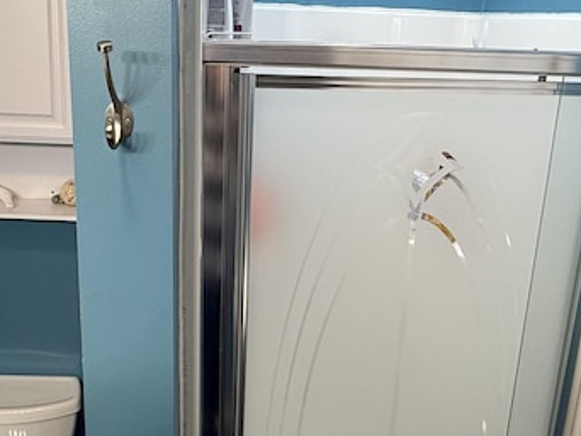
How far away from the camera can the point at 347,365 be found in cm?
105

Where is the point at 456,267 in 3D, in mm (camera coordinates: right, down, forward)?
(310, 89, 1026)

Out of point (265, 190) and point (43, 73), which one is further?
point (43, 73)

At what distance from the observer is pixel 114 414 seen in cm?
95

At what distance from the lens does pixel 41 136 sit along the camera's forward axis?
54.3 inches

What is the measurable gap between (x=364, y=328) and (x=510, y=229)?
0.33 metres

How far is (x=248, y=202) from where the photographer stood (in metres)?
0.90

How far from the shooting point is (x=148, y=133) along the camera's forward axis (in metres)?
0.78

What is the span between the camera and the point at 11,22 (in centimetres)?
128

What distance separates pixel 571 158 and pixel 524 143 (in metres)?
0.11

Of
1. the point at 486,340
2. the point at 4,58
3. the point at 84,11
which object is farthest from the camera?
the point at 4,58

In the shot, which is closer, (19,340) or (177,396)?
(177,396)

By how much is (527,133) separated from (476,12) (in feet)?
2.81

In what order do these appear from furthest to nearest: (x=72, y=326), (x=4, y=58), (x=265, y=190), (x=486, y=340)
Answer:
(x=72, y=326) → (x=4, y=58) → (x=486, y=340) → (x=265, y=190)

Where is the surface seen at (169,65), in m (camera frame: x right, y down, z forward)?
(-0.18, -0.22, 0.75)

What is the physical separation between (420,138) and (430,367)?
0.46m

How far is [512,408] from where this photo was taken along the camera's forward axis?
3.83 ft

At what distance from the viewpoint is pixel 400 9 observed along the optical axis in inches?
64.1

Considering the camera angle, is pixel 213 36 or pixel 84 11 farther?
pixel 213 36

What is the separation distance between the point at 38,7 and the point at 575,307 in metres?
1.41

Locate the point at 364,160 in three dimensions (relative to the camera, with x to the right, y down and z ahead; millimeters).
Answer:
(128, -103, 924)

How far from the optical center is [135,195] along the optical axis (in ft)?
2.68

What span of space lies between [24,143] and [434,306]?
1.11m
